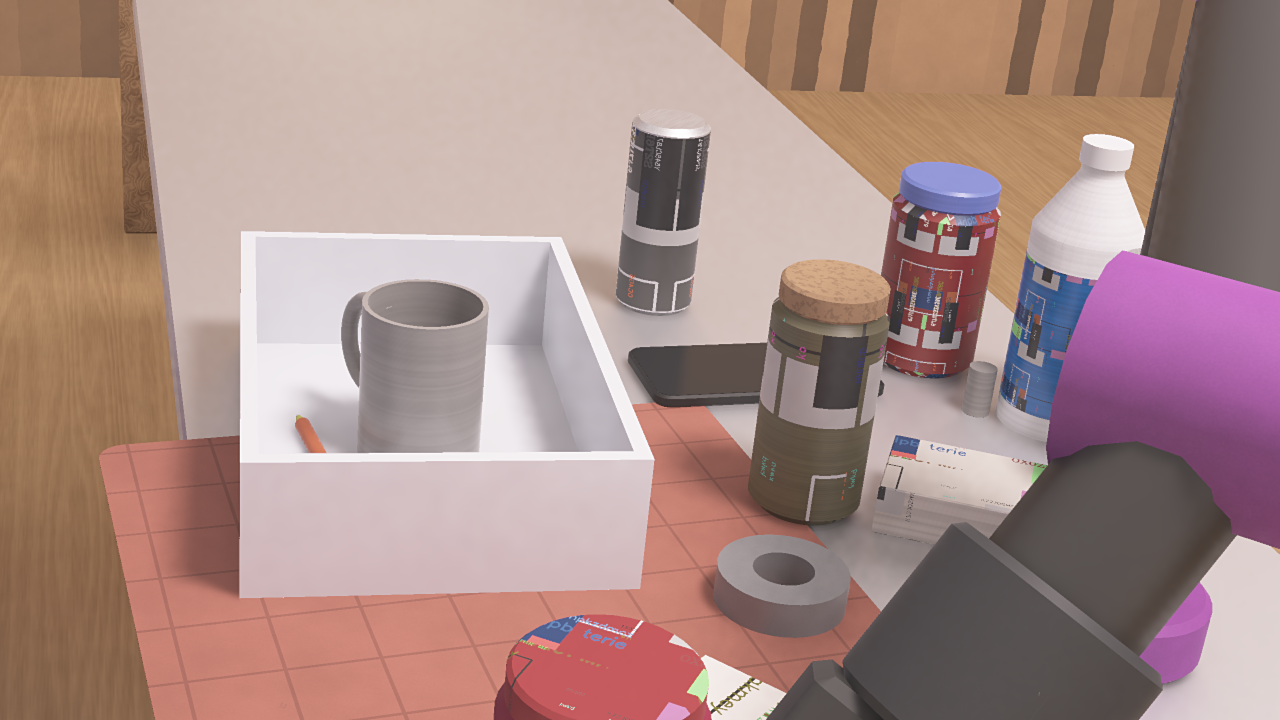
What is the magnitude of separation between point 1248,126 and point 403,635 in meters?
0.470

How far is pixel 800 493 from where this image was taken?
0.999m

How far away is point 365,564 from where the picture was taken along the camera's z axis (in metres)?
0.899

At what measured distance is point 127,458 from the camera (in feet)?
3.311

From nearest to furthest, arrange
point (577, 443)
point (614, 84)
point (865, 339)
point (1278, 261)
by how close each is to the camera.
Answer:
1. point (1278, 261)
2. point (865, 339)
3. point (577, 443)
4. point (614, 84)

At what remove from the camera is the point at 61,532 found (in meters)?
2.135

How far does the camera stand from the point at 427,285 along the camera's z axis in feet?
3.394

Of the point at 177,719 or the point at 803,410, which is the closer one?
the point at 177,719

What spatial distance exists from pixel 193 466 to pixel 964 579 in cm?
61.1

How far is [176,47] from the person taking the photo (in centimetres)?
174.1

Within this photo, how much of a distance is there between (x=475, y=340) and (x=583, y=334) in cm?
7.8

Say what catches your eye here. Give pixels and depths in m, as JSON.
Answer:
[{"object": "mug", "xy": [417, 366], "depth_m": 0.983}, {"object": "cap", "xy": [979, 389], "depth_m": 1.154}]

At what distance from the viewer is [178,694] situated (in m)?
0.819

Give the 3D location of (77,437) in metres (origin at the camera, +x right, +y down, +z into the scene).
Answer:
(-0.720, 0.099, 2.347)

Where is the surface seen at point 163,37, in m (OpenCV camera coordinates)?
(-0.460, -0.311, 1.768)

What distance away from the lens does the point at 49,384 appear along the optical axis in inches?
97.38

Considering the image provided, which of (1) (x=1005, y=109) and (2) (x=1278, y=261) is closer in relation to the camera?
(2) (x=1278, y=261)

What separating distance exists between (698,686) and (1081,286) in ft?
1.728
